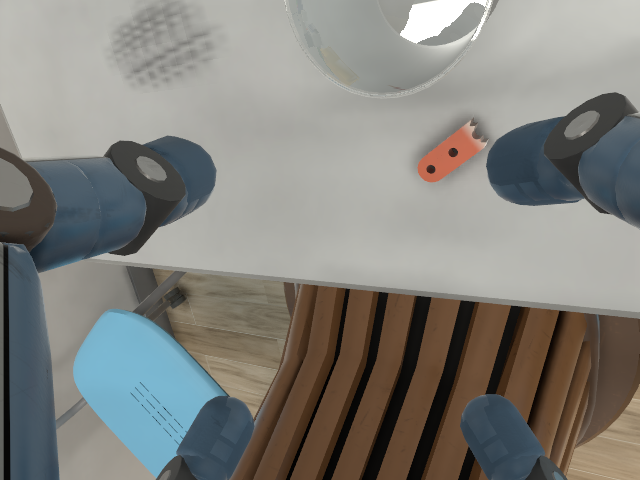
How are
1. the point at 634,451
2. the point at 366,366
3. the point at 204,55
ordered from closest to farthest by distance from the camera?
the point at 204,55
the point at 366,366
the point at 634,451

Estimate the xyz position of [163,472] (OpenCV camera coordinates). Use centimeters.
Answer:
(-5.5, 8.2, 18.1)

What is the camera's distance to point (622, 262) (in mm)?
213

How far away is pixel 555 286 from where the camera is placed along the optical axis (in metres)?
0.231

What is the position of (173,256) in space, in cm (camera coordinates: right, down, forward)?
(-9.9, 1.1, 34.7)

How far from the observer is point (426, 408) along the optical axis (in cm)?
60.8

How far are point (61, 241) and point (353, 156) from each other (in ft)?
0.577

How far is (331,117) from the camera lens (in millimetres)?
248

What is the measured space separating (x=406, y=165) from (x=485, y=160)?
36 mm

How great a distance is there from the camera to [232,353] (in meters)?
1.591

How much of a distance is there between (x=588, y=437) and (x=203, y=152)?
863 millimetres

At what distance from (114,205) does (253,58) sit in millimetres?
172

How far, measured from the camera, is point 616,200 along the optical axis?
9.8 cm

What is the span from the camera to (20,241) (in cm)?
7.9

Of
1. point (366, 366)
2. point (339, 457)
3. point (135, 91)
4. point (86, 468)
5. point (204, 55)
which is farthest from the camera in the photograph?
point (86, 468)

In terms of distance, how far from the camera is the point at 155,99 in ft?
0.969

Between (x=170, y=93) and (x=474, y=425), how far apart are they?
22.9 centimetres

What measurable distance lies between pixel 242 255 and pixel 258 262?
0.46 inches

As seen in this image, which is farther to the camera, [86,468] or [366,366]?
[86,468]

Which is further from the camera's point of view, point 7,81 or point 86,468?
point 86,468

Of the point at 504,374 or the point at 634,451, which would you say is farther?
the point at 634,451

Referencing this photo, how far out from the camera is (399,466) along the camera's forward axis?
56.6 cm

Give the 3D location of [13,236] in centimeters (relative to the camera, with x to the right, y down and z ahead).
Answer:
(-4.6, -0.1, 7.7)
